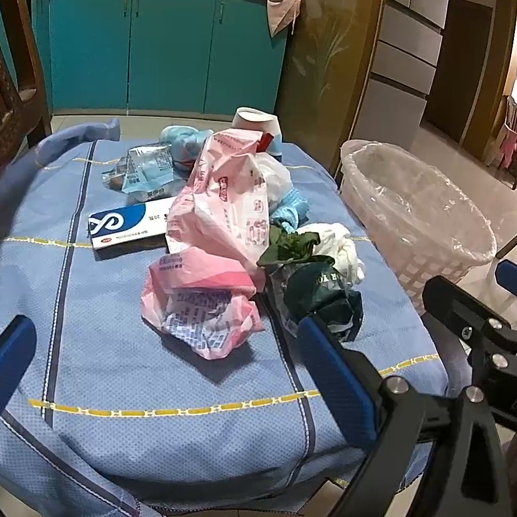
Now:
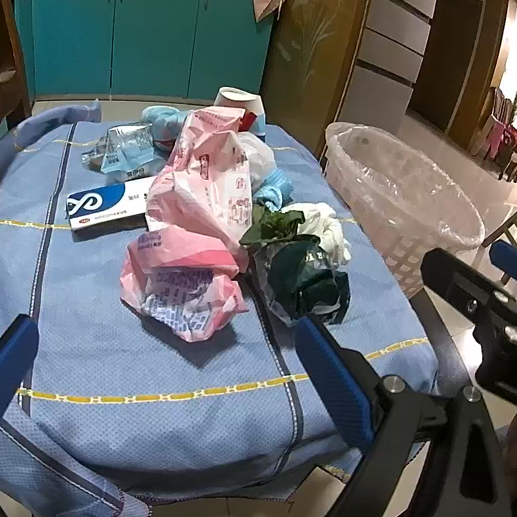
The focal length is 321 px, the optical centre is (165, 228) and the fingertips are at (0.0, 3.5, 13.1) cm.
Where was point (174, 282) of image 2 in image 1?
[194, 302]
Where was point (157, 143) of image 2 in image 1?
[177, 163]
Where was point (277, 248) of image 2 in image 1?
[293, 269]
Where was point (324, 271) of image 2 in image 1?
[338, 292]
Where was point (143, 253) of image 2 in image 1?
[164, 274]
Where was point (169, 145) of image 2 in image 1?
[188, 166]
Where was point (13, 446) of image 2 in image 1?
[34, 456]
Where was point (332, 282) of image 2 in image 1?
[346, 302]
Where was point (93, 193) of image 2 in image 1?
[114, 213]
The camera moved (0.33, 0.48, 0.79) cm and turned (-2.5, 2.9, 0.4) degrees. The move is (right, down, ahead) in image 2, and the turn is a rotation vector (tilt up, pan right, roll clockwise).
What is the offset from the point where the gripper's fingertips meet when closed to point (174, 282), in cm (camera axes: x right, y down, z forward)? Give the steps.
Match in image 1: (194, 302)
Lens distortion: small
Without the rotation = (194, 302) rotated by (2.5, -2.9, -0.4) degrees = (178, 287)
Disparity in y = 287 − 282 = 5 px, too small to triangulate
Depth ≈ 19.5 cm
Right of the camera = (x − centre x) × depth ÷ focal length = (174 − 165) × 19.5 ÷ 321 = 0.5 cm
Down from the camera = (y − centre y) × depth ÷ focal length = (282 − 228) × 19.5 ÷ 321 = 3.3 cm
From the fingertips = (right, down, depth) − fingertips = (0.5, 3.3, 19.5) − (0.0, 3.5, 13.1) = (0.5, -0.2, 6.4) cm
Between the fingers? no
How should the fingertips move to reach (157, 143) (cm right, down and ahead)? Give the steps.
Match in image 1: (177, 163)
Lens distortion: small
Without the rotation = (177, 163) rotated by (2.5, -2.9, -0.4) degrees = (160, 148)
Disparity in y = 148 − 143 = 5 px, too small to triangulate
Depth ≈ 33.7 cm
Right of the camera ≈ -0.8 cm
Down from the camera ≈ -9.1 cm
From the fingertips = (right, down, depth) − fingertips = (-0.8, -9.1, 33.7) − (0.0, 3.5, 13.1) = (-0.8, -12.6, 20.6) cm
Between the fingers? no
